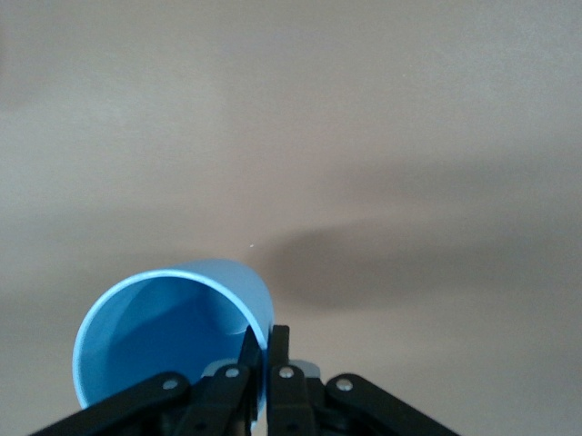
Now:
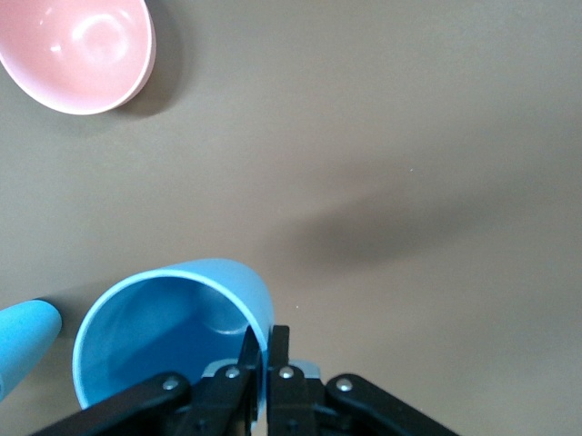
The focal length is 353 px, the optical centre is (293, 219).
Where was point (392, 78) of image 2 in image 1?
[233, 131]
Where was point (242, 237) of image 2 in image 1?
[42, 288]
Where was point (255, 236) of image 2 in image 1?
[58, 290]
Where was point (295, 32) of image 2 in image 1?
[114, 53]
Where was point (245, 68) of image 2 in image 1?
[50, 88]
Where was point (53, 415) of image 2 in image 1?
out of view
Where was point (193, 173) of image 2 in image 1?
out of view
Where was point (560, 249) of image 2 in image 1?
[428, 371]
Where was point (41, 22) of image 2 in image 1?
out of view
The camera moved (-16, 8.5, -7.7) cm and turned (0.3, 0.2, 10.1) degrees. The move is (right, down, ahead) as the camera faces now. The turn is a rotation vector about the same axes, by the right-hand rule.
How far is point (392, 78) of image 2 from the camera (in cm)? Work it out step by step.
Same point in image 1: (233, 131)
Lens distortion: small
Corrected for the turn = (233, 131) rotated by (-0.3, -0.2, -10.1) degrees = (217, 145)
Shift in x = 217 − 392 = -175 px
Pixels from centre = 217 − 293 = -76 px
Depth = (focal length × move right − pixels from centre × move ahead) ÷ shift = (353 × (-16) − (-76) × (-7.7)) ÷ (-175) = (-5648 − 585.2) ÷ (-175) = -6233.2 ÷ (-175) = 35.6 cm
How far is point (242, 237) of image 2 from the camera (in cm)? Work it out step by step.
Same point in image 1: (42, 288)
Lens distortion: small
Corrected for the turn = (42, 288) rotated by (-0.3, -0.2, -10.1) degrees = (56, 333)
Shift in x = 56 − 242 = -186 px
Pixels from centre = 56 − 293 = -237 px
Depth = (focal length × move right − pixels from centre × move ahead) ÷ shift = (353 × (-16) − (-237) × (-7.7)) ÷ (-186) = (-5648 − 1824.9) ÷ (-186) = -7472.9 ÷ (-186) = 40.2 cm
